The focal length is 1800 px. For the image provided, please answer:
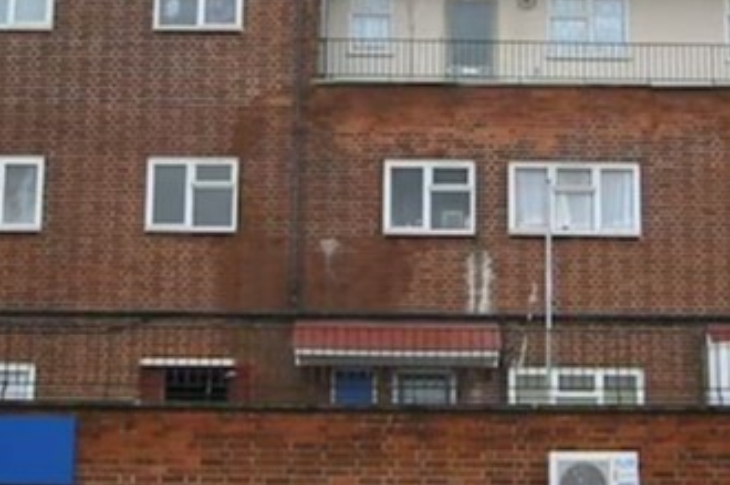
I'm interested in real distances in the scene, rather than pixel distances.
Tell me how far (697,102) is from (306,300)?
6.51 meters

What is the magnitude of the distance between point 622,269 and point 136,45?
795cm

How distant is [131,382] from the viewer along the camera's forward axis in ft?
80.1

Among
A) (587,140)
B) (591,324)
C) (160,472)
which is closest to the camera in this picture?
(160,472)

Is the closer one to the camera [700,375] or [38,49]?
[700,375]

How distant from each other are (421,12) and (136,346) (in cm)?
805

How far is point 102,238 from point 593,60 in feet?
27.3

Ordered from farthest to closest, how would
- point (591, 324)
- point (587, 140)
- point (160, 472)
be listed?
point (587, 140), point (591, 324), point (160, 472)

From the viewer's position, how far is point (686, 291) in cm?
2568

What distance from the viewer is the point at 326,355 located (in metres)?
23.5

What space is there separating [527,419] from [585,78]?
11828 millimetres

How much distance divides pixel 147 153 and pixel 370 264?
12.1ft

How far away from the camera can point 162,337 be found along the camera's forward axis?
80.7 feet

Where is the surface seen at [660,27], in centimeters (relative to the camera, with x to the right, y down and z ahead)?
(479, -348, 2904)

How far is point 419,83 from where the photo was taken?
26.7m

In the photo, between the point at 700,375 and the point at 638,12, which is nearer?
the point at 700,375

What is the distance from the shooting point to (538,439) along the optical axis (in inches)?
672

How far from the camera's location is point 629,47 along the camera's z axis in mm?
28480

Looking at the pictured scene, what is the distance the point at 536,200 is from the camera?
26.3 metres

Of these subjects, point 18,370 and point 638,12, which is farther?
point 638,12

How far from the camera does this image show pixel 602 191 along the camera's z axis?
2624 cm

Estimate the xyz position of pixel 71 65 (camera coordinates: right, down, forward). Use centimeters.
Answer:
(-433, -262, 2704)

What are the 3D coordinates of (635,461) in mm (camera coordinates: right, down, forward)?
(2537, 2050, 16665)
